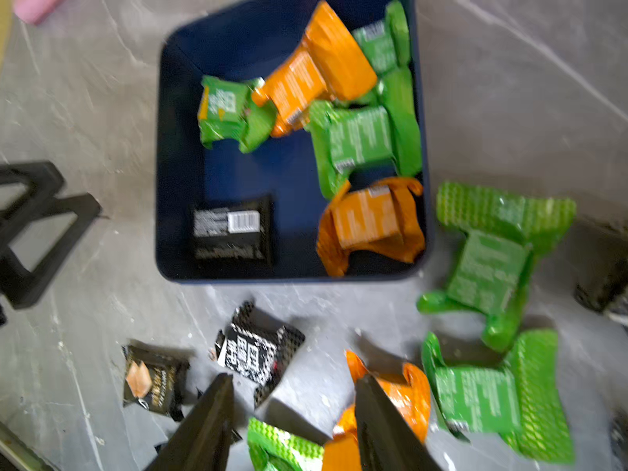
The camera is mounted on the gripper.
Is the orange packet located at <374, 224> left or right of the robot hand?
right

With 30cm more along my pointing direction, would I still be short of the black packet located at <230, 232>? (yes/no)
no

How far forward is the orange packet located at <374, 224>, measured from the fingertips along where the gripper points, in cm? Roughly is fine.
10cm

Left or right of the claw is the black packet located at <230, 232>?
left

